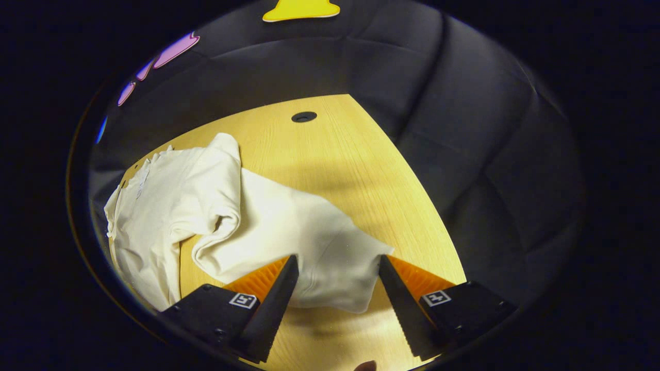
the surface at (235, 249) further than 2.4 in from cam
Yes
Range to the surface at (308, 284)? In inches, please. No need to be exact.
5 in
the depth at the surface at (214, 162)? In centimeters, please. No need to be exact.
19 cm
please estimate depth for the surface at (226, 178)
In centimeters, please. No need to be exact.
17 cm
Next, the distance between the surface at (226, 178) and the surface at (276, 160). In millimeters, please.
76 mm
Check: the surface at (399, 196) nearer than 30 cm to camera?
Yes
